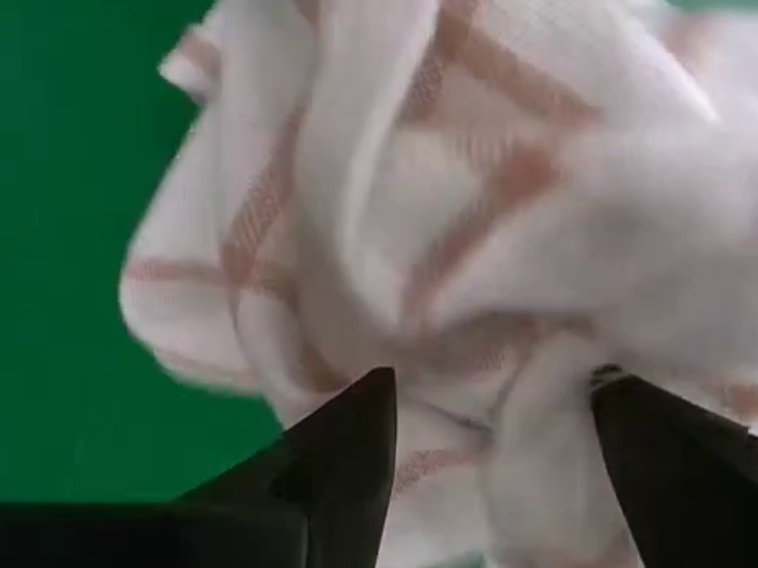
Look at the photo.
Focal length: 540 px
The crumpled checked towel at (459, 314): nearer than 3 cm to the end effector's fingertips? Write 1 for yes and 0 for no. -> 1
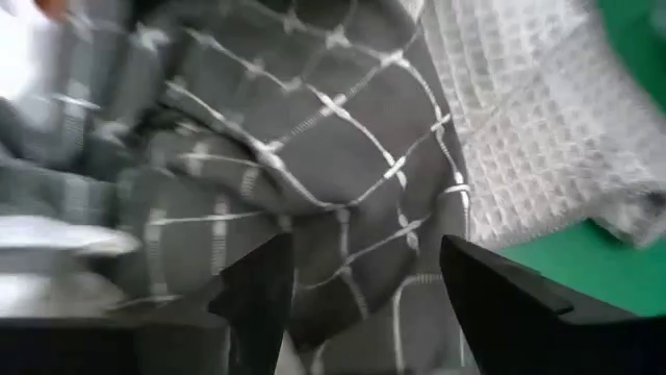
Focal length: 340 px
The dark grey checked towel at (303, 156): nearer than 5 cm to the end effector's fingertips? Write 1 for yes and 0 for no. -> 1
